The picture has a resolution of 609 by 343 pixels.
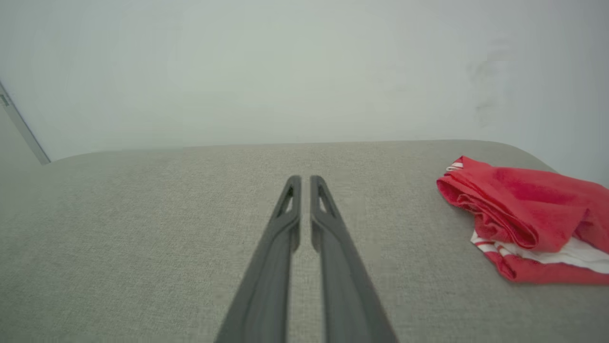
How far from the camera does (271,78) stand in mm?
601

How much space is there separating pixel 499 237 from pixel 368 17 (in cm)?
50.3

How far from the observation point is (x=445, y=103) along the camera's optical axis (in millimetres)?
571

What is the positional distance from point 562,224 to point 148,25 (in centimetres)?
85.7

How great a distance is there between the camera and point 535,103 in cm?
53.8

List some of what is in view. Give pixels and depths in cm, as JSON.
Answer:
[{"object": "garment", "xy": [527, 214], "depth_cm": 20.4}]

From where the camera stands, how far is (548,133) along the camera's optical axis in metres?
0.564

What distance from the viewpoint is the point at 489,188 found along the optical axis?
241mm

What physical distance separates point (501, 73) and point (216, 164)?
0.660 m

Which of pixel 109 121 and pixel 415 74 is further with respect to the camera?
pixel 109 121

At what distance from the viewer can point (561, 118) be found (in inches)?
21.39

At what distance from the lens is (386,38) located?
526 mm

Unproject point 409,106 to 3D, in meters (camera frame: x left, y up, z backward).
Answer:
(-0.272, 0.153, -0.587)

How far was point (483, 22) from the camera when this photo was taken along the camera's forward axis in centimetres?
48.3

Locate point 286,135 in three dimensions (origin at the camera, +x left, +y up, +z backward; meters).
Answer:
(0.046, 0.091, -0.669)

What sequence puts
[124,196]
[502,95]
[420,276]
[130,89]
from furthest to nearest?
[130,89] → [502,95] → [124,196] → [420,276]

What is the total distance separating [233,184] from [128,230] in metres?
0.142

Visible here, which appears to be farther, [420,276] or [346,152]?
[346,152]
